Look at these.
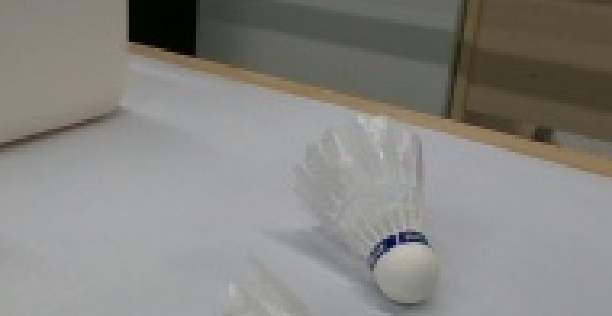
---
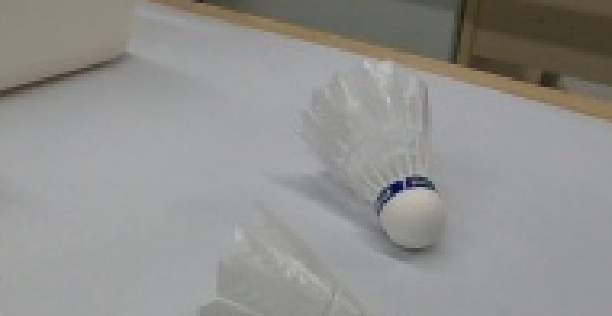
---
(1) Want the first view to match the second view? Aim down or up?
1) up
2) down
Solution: 2
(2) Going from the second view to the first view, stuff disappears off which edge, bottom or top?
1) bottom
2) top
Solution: 1
